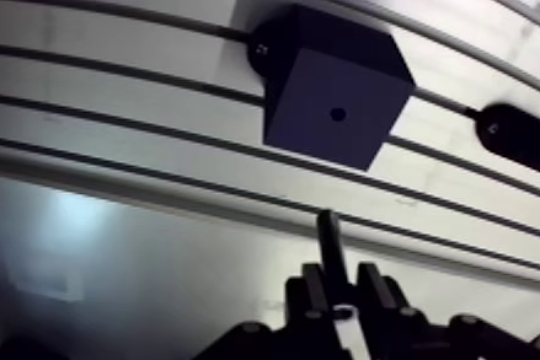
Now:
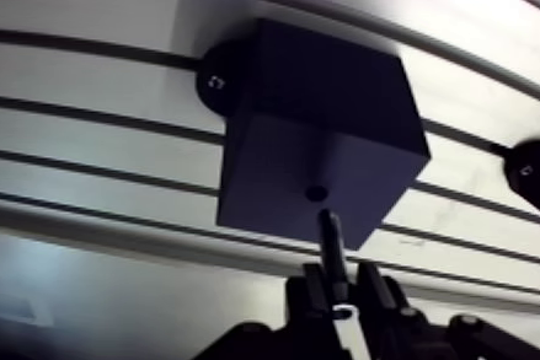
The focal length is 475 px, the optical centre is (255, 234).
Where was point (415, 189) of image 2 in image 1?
[409, 150]
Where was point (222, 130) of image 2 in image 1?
[263, 93]
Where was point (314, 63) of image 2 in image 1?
[334, 30]
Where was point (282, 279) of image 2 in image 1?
[298, 238]
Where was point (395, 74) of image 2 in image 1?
[388, 46]
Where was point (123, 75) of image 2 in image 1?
[191, 44]
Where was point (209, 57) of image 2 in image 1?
[257, 32]
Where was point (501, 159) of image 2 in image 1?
[473, 121]
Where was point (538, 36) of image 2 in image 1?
[490, 18]
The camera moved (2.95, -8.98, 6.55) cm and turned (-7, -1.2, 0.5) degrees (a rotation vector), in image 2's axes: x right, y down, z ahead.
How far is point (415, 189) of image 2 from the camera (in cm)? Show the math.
In image 1: (409, 150)
Lens distortion: too large to triangulate
Estimated depth: about 30.6 cm
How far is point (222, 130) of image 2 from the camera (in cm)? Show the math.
In image 1: (263, 93)
Lens distortion: too large to triangulate
Estimated depth: about 26.8 cm
